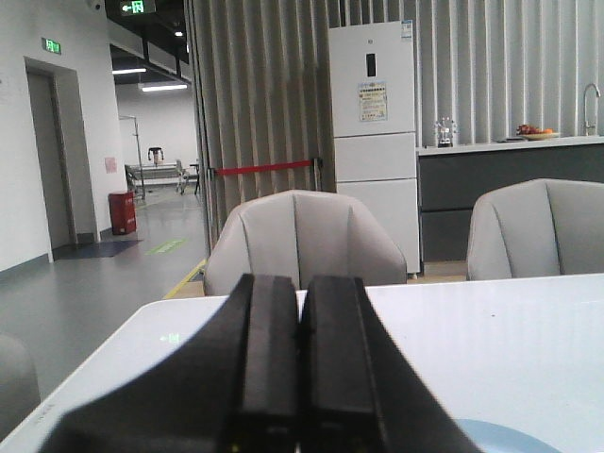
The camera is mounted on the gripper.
Which one is less deep in the scene, point (345, 262) or point (181, 320)?
The closer one is point (181, 320).
What's the distance from my viewpoint to point (466, 411)? Give it in cm.
Depth: 48.9 centimeters.
What's the camera's distance to point (150, 317)? Give it in cm.
Around 83.3 centimeters.
Determine the distance from point (466, 411) to point (564, 422). Give it in cm.
I'd say 9.1 centimeters.
Need depth of point (383, 404) from the camera. Give it in cm.
It's 7.2 centimeters away.
Give me the depth of point (233, 323). Give it in cm.
Close to 9.2 centimeters.
What's the depth to point (564, 422)? Give it in cm.
About 45.7 centimeters from the camera.
Using depth, how far is point (345, 262) from point (181, 320)? Give it in cm.
roughly 47.3 centimeters
